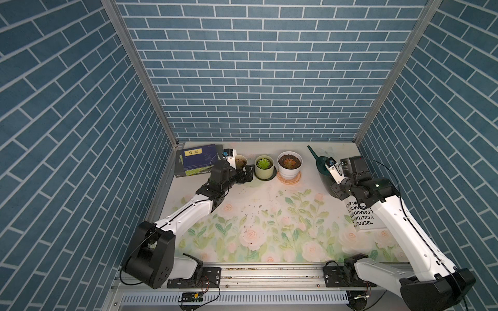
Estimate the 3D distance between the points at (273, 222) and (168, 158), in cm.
76.8
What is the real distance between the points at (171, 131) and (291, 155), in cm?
75.1
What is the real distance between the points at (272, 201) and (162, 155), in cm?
69.8
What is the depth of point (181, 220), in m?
0.500
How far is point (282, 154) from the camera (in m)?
1.024
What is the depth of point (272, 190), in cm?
101.3
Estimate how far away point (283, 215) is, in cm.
92.4
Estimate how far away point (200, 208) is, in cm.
56.9
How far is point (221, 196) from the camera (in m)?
0.645
